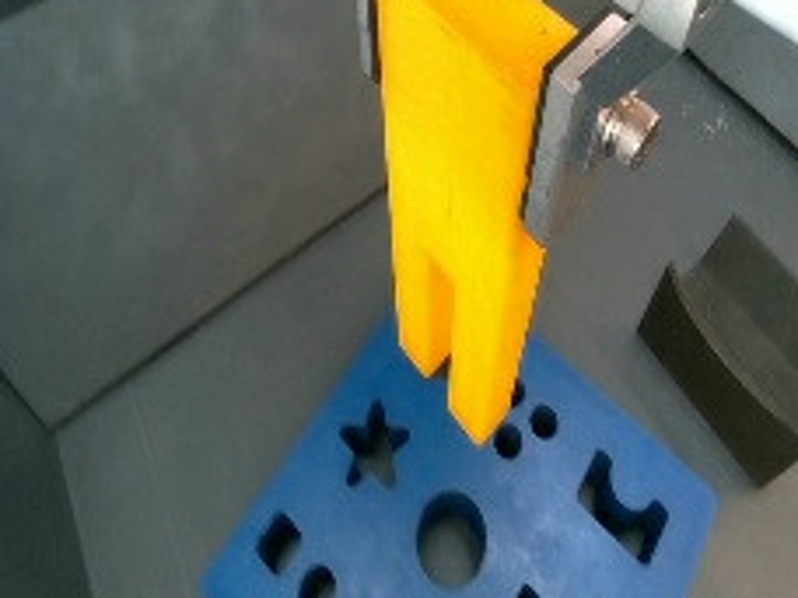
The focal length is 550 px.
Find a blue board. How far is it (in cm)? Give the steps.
Position in the image: (327, 536)
Edges: (260, 498), (712, 498)
Span in pixels = 712 - 260 = 452 px
Real span ≈ 28.3 cm
Distance from the camera = focal length * real span / span in pixels = 550 * 28.3 / 452 = 34.4 cm
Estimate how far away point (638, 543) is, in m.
0.369
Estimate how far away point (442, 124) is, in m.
0.144
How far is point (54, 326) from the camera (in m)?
0.404
